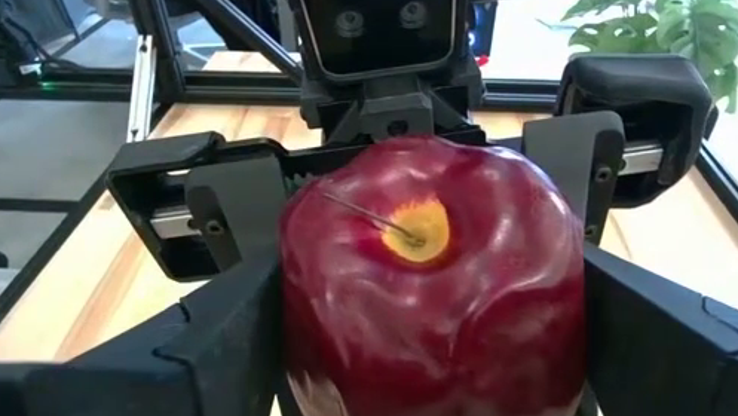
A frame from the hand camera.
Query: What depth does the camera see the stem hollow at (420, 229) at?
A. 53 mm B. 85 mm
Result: B.
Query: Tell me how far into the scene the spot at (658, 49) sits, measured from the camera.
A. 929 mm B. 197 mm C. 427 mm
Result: C.
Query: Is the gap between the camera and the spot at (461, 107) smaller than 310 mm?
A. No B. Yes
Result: B.
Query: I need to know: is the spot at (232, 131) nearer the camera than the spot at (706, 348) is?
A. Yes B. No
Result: B.
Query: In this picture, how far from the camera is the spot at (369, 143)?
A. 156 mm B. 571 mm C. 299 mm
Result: A.
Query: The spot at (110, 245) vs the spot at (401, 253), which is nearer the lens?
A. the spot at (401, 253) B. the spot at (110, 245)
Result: A.
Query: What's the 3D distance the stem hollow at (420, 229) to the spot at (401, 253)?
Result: 6 mm
